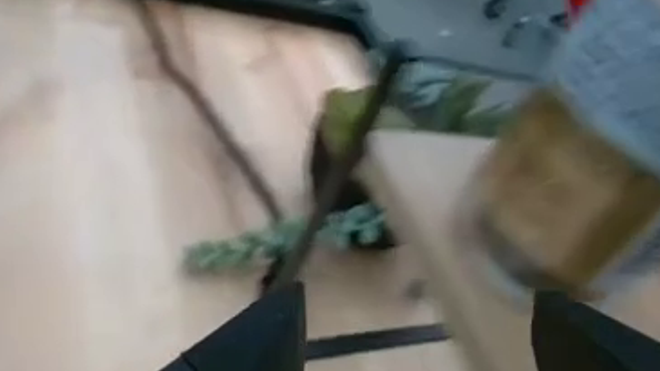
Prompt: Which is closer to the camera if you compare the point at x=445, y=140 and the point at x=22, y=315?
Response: The point at x=445, y=140

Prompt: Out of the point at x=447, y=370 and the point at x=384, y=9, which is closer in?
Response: The point at x=447, y=370

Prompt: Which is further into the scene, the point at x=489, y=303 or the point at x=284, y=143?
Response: The point at x=284, y=143

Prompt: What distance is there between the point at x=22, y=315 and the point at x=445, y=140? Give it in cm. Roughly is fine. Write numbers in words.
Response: Twenty centimetres

